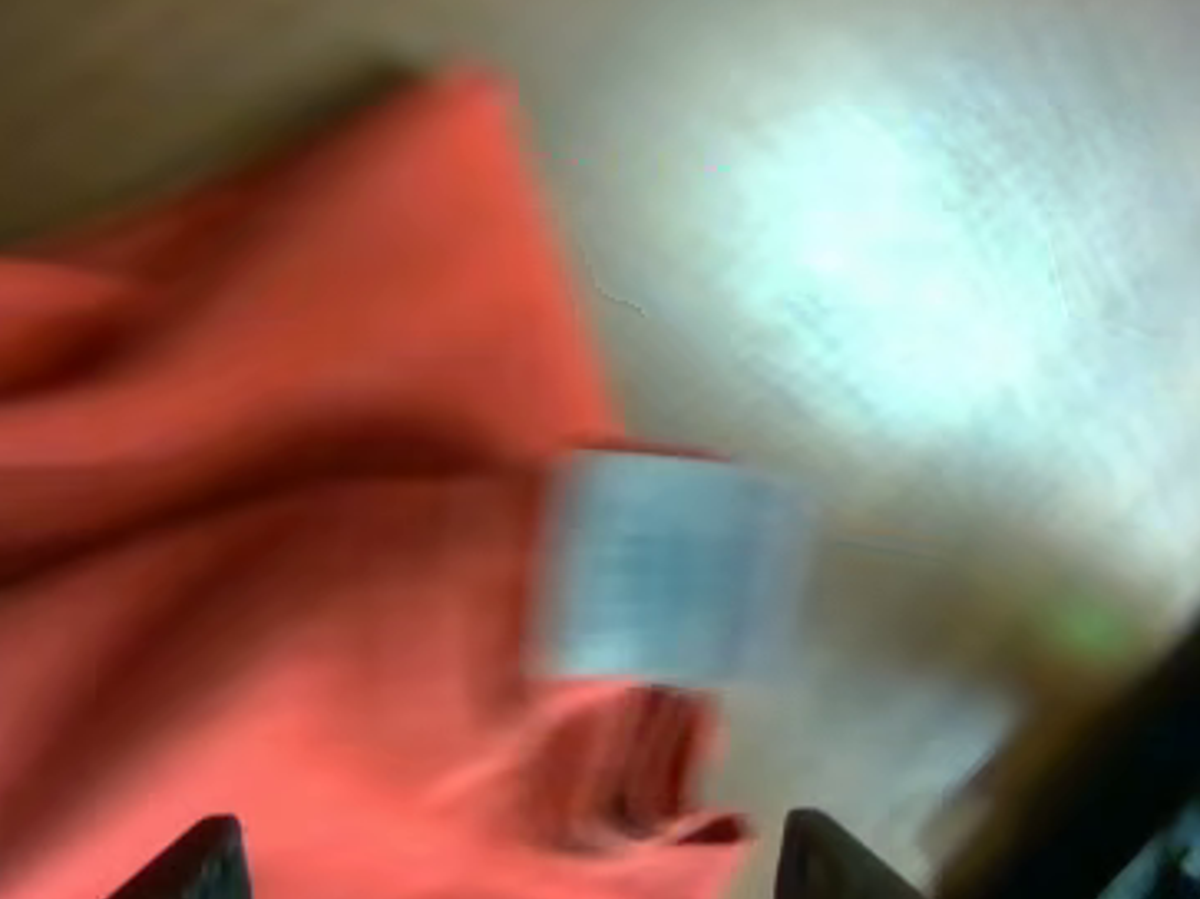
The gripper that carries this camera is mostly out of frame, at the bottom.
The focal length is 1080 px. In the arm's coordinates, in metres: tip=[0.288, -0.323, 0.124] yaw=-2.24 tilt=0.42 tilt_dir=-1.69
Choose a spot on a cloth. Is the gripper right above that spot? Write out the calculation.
Cloth: at (200, 428)
Spot straight below the gripper: (328, 581)
Gap right in the image: about -0.016 m
Gap up in the image: about 0.022 m
Image right, in the arm's axes = (cos(yaw), sin(yaw)) = (cos(-2.24), sin(-2.24)) = (-0.620, -0.784)
Image up, in the arm's axes = (-sin(yaw), cos(yaw)) = (0.784, -0.620)
Move = gap right * image right + gap up * image up = -0.016 * (-0.620, -0.784) + 0.022 * (0.784, -0.620) = (0.027, -0.001) m
Target = tip + move = (0.288, -0.323) + (0.027, -0.001) = (0.315, -0.324) m
Distance to move = sqrt(0.027^2 + (-0.001)^2) = 0.027 m
Lined up (within 0.02 m)? 0.027 >= 0.02, so no
